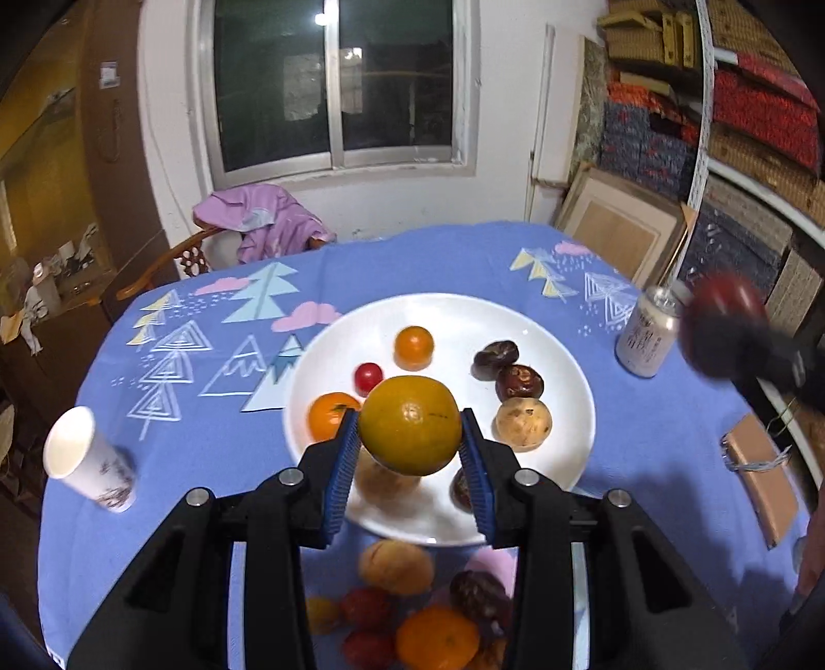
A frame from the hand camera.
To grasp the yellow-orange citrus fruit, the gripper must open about 3.5 cm.
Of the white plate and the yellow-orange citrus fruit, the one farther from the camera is the white plate.
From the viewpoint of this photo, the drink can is 26.4 cm away.
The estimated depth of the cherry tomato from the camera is 26.8 cm.
